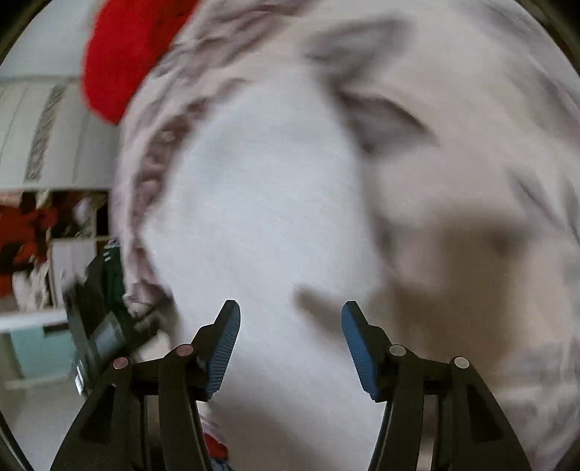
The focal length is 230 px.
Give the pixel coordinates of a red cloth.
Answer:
(125, 51)

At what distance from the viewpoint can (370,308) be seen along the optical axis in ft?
0.634

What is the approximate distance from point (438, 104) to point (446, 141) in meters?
0.036

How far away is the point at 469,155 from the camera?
0.129 metres

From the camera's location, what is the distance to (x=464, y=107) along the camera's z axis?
0.412 feet

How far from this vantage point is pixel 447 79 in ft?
0.425

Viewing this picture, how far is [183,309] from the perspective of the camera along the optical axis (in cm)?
38.3

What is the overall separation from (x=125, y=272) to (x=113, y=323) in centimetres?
58.6

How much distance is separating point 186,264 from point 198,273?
4.0 cm

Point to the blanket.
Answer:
(459, 180)

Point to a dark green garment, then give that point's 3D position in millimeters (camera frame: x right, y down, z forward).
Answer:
(113, 273), at (-699, 140, 698)

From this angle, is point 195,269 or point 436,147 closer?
point 436,147

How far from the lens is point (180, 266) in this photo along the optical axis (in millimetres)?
381

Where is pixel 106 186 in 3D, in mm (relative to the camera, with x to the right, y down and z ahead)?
(-1322, -375, 1225)

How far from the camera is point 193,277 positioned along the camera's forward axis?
35.7cm

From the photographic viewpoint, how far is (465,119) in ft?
0.416

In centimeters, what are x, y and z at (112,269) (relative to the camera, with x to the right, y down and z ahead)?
(-70.6, 12.4, 70.0)

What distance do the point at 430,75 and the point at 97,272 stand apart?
1.079 m
